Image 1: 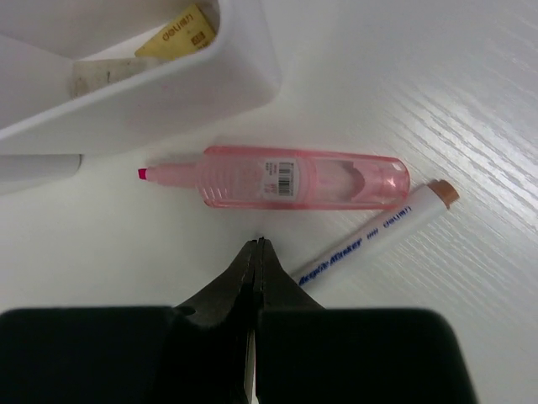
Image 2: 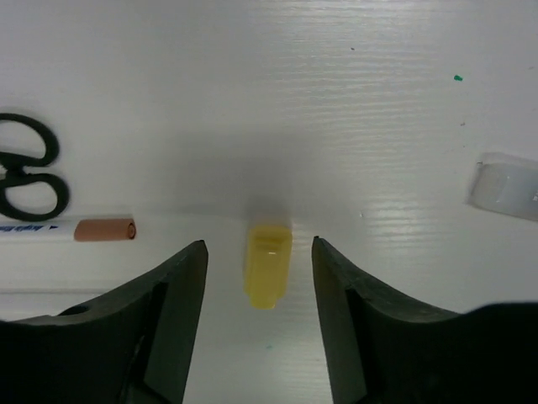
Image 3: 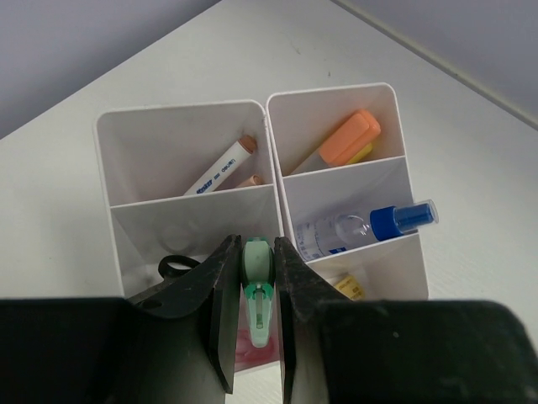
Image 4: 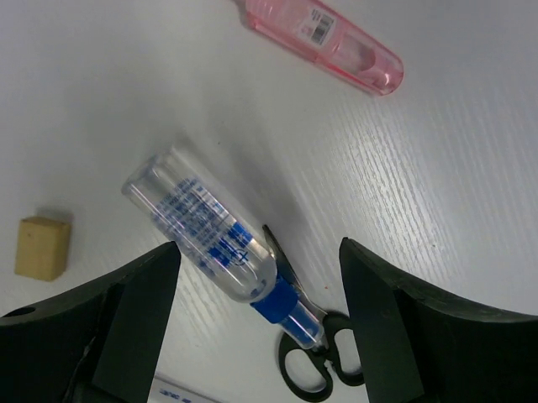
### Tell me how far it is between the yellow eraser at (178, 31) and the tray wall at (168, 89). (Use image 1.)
About 55mm apart.

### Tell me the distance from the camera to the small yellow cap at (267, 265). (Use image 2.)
About 175mm from the camera.

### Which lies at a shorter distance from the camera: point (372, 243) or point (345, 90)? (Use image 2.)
Point (345, 90) is closer.

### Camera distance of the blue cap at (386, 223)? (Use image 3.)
I'd estimate 223mm.

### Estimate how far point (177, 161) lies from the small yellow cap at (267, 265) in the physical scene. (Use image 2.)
Roughly 72mm in a straight line.

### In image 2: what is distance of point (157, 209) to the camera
That's 184mm.

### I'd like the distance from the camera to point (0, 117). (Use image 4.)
I'd say 179mm.

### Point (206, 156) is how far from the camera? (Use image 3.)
The camera is 226mm from point (206, 156).

